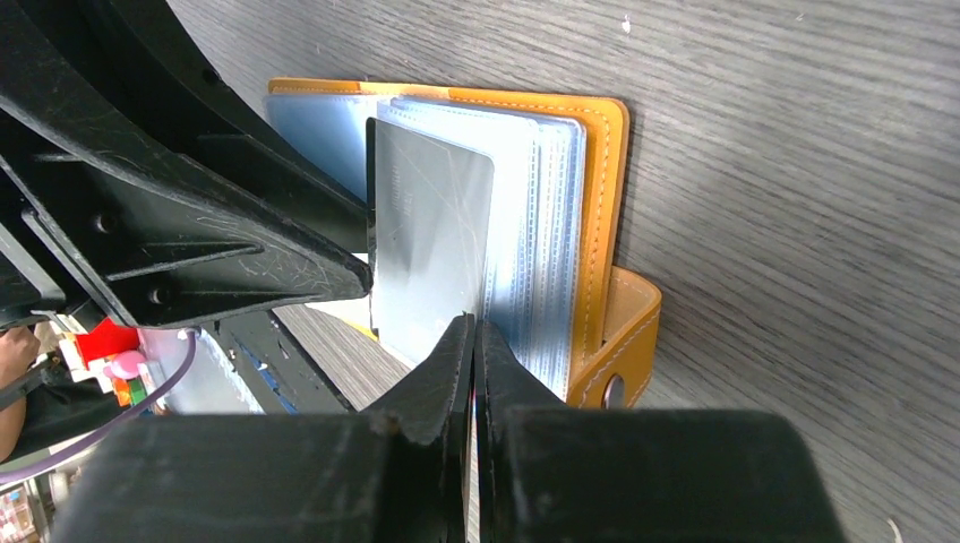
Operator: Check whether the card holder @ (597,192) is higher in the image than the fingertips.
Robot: Yes
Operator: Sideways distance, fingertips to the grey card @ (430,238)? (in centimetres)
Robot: Left: 1.3 centimetres
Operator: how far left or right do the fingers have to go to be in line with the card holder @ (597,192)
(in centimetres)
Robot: Right: 3.1 centimetres
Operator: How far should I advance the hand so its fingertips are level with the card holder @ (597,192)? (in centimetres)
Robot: Around 1.0 centimetres
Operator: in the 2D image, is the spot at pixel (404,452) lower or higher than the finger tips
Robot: Lower
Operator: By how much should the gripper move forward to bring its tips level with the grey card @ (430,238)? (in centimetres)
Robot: Around 2.5 centimetres
